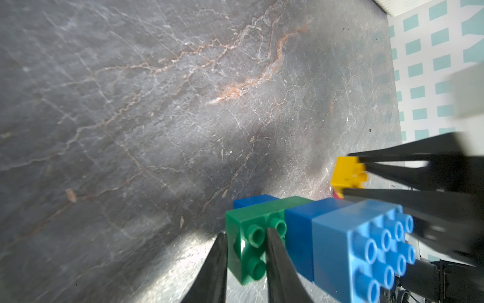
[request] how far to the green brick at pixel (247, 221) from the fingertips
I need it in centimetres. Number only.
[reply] 1.4
